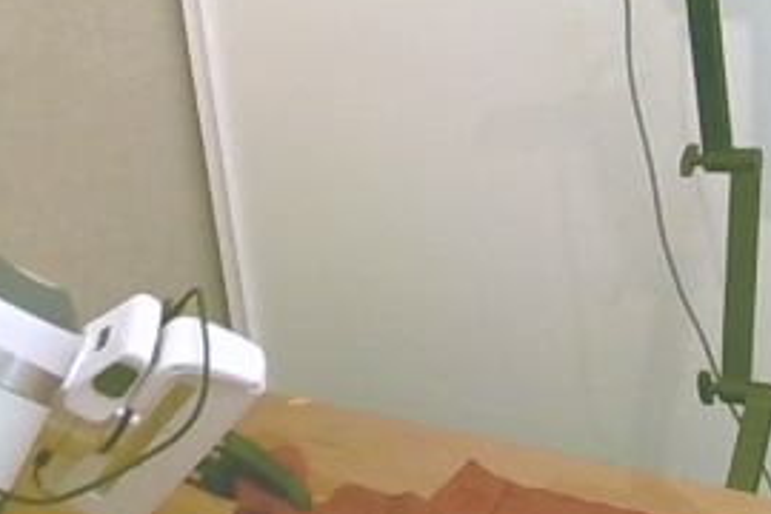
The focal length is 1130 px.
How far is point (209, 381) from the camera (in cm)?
76.1
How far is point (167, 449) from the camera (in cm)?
80.3
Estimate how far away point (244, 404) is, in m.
0.773
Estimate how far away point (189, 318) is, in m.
0.762
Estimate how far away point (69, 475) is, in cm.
82.5
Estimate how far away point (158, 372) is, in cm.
74.6
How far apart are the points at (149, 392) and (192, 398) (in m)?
0.032
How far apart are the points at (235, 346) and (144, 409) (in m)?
0.081
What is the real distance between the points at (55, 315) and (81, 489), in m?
0.224
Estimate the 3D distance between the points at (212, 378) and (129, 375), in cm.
5.6
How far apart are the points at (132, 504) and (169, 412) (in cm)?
10.0
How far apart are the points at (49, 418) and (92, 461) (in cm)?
14.6
